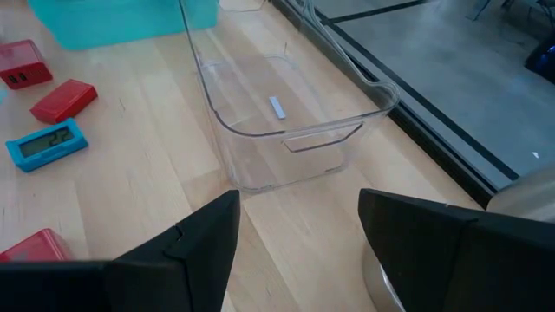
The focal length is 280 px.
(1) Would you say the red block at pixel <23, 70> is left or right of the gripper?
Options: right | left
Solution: left
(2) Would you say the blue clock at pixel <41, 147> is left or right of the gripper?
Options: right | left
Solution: left
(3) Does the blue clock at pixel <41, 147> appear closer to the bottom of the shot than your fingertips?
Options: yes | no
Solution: no
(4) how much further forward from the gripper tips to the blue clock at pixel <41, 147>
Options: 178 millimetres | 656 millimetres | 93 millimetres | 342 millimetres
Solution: 178 millimetres
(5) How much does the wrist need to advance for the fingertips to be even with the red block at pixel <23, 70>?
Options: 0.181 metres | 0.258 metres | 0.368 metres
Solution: 0.258 metres
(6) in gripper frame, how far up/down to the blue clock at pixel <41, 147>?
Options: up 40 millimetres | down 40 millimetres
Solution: down 40 millimetres
